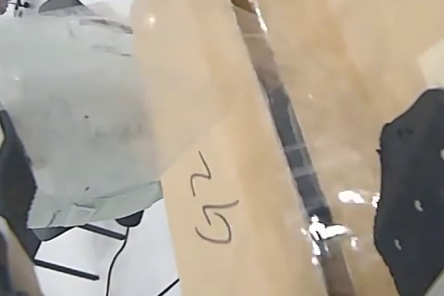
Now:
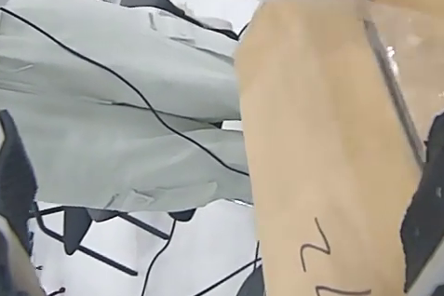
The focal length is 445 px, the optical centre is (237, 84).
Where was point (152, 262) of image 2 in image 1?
[111, 265]
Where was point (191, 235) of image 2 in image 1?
[145, 233]
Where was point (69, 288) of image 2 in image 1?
out of view
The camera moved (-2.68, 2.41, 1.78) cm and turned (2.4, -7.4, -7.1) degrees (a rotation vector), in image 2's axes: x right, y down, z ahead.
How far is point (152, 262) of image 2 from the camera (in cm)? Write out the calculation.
Match in image 1: (111, 265)
Lens distortion: small
With the camera's turn undone = (111, 265) rotated by (-2.4, 7.4, 7.1) degrees = (147, 268)
Disparity in y = 268 - 262 = 6 px, too small to triangulate
Depth: about 200.1 cm
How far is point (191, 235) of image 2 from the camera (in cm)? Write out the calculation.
Match in image 1: (145, 233)
Lens distortion: small
With the camera's turn undone = (145, 233) rotated by (-2.4, 7.4, 7.1) degrees = (184, 242)
Disparity in x = 184 - 191 = -7 px, too small to triangulate
Depth: about 178.6 cm
